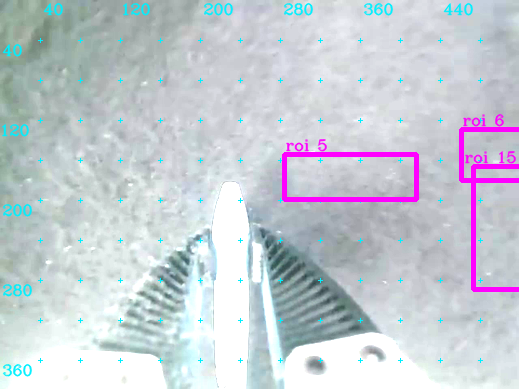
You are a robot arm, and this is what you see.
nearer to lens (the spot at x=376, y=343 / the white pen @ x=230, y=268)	The spot at x=376, y=343.
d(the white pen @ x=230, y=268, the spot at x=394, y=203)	6.7cm.
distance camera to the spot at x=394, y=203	14.2cm.
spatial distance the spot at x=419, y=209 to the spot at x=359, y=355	8.2cm.
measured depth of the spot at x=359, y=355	7.8cm.
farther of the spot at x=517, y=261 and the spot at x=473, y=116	The spot at x=517, y=261.
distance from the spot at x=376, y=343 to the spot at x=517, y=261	11.1cm.
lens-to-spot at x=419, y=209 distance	14.3cm.
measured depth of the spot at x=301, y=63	12.1cm.
